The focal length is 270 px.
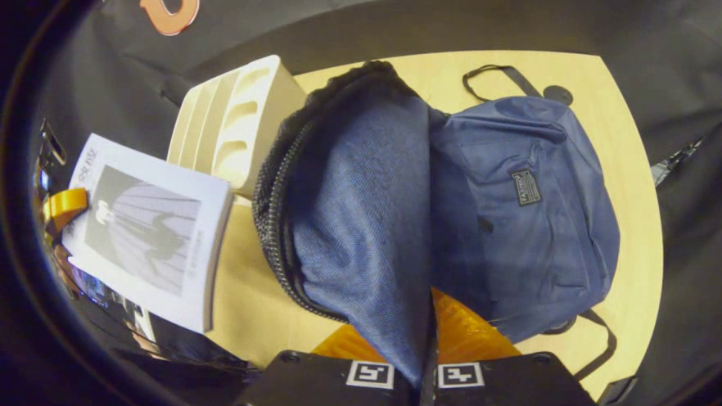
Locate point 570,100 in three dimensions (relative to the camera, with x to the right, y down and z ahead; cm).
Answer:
(36.4, -21.4, 34.0)

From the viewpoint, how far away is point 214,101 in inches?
18.83

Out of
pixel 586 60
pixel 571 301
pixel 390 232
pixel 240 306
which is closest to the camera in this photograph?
pixel 390 232

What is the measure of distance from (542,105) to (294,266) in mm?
353

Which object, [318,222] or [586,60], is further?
[586,60]

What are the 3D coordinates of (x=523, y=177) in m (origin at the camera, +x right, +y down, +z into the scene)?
(0.215, -0.040, 0.311)

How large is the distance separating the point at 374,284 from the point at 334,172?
52mm

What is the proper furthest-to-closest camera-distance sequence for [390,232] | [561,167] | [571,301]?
[561,167]
[571,301]
[390,232]

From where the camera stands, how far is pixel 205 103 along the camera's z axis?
20.16 inches

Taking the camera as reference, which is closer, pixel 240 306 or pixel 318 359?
pixel 318 359

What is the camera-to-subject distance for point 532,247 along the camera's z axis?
28.3 cm

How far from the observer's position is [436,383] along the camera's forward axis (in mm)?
59

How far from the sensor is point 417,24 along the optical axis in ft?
1.34

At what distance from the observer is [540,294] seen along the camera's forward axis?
254 millimetres

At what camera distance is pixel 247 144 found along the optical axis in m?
0.38

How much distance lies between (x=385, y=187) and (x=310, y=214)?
33mm

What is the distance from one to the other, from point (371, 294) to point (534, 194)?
312mm

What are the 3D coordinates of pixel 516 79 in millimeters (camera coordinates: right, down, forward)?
(282, -270, 400)

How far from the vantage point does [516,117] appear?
11.13 inches

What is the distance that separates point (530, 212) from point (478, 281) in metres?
0.12

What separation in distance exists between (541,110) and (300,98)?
39.6cm

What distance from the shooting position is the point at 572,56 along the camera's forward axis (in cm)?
35.2
